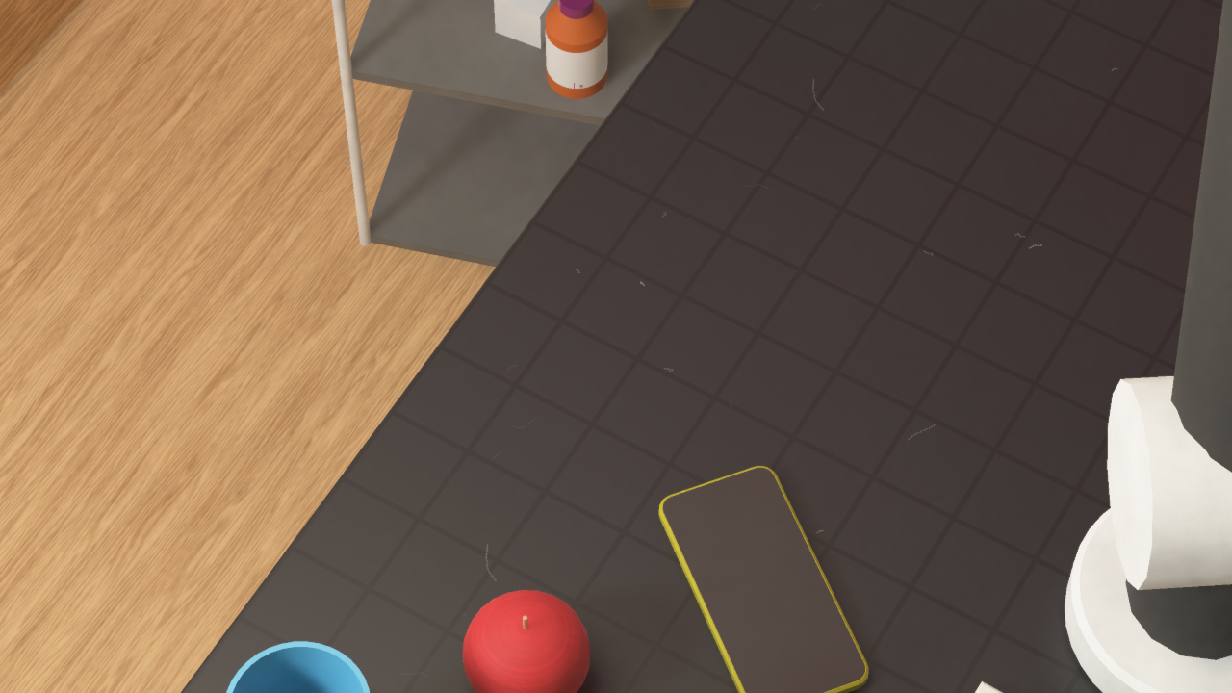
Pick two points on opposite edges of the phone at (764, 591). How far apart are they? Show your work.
Real span ≈ 7.2 cm
Edges: (706, 618), (820, 566)
Span in the image = √((820 - 706)² + (618 - 566)²) = 125 px
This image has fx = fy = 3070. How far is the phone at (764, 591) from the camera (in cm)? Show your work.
Depth = focal length · real span / span in the image = 3070 · 7.2 / 125 = 176.8 cm
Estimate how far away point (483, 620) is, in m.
1.64
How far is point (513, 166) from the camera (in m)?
2.98
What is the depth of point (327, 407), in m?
2.84
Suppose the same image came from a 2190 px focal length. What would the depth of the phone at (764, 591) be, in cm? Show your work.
Depth = focal length · real span / span in the image = 2190 · 7.2 / 125 = 126.1 cm
